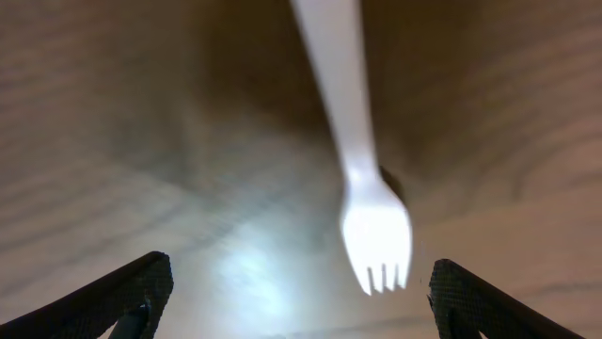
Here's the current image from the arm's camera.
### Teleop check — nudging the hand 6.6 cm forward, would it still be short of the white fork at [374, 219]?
no

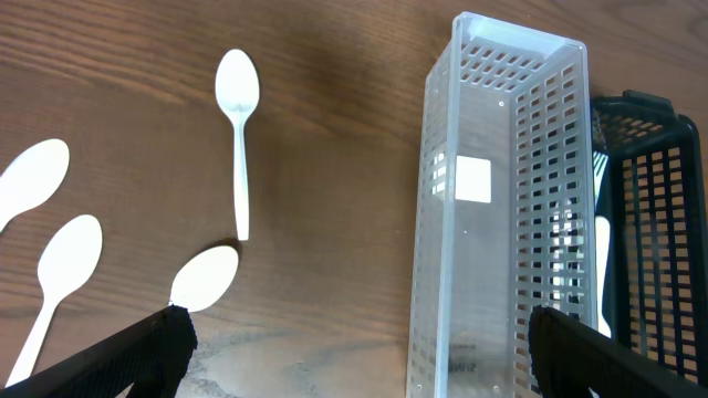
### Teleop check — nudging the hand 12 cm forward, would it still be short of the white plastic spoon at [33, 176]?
yes

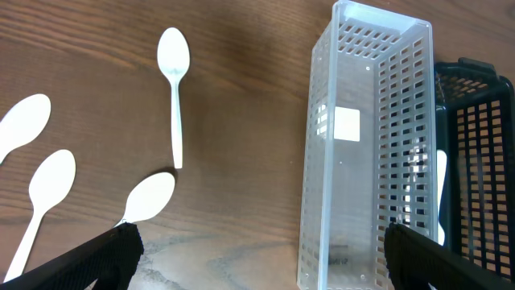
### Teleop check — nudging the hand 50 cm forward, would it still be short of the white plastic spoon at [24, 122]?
no

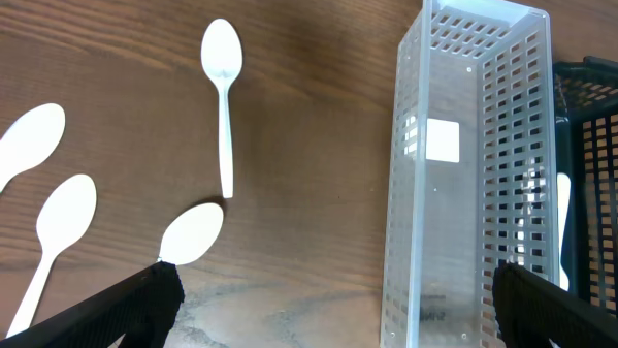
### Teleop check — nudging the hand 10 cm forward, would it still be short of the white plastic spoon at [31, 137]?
yes

